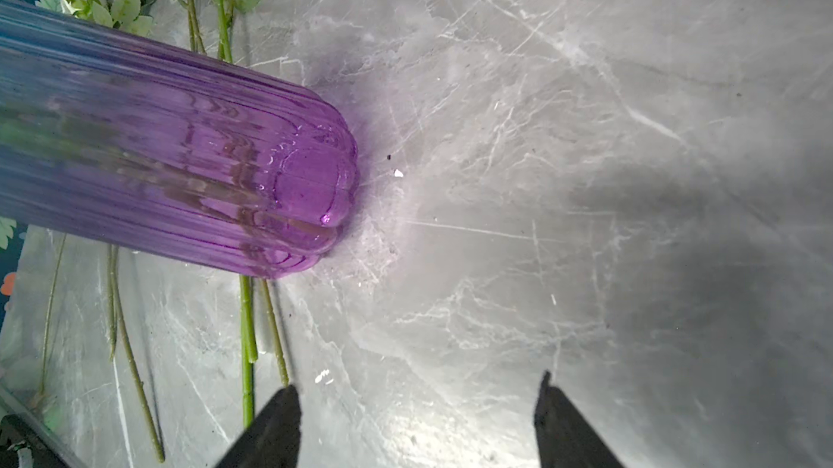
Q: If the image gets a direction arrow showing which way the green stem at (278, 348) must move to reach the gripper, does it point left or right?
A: right
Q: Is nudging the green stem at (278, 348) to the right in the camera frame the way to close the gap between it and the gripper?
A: yes
